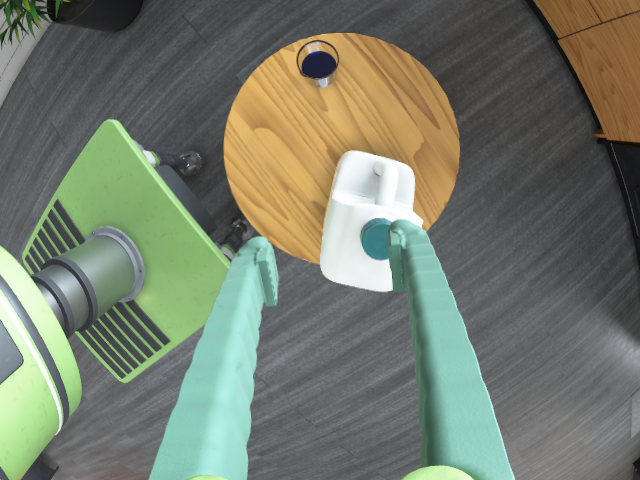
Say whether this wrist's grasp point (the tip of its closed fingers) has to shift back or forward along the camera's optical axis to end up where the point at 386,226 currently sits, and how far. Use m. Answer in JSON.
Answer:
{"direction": "forward", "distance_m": 0.133}

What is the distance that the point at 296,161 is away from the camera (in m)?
0.629

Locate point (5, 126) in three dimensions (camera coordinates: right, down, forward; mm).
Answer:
(-1660, -599, 1089)

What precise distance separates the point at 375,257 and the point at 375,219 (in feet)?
0.146

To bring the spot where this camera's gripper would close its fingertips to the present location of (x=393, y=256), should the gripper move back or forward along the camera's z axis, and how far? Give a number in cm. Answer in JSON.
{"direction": "back", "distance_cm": 3.9}

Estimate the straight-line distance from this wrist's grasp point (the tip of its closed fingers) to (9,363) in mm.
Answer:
395

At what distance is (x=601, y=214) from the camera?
1.107m

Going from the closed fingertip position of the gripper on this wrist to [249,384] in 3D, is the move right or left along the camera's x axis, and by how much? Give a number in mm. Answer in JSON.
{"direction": "left", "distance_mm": 36}

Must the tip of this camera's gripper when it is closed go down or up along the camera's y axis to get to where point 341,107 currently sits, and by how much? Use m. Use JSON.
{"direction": "up", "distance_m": 0.267}

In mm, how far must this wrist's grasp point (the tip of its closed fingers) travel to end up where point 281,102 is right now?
466

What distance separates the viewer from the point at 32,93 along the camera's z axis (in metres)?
1.044

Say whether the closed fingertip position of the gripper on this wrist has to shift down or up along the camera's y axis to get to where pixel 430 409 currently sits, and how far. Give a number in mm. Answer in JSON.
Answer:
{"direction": "down", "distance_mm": 31}

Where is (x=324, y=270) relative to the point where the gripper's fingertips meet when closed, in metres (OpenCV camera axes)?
(-0.002, 0.030, 0.217)

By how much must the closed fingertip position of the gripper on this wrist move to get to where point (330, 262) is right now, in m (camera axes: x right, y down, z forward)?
(0.006, 0.018, 0.206)

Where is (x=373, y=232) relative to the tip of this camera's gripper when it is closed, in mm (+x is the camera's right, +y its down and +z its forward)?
(52, -21, 136)

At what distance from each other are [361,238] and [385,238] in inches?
1.12

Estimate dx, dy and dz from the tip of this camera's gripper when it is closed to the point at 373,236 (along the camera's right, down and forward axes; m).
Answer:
(0.053, -0.016, 0.137)

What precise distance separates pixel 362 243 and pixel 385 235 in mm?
28

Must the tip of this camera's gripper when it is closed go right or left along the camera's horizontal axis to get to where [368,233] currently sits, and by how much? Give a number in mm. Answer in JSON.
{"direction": "right", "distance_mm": 47}

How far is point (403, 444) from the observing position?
1.511 metres
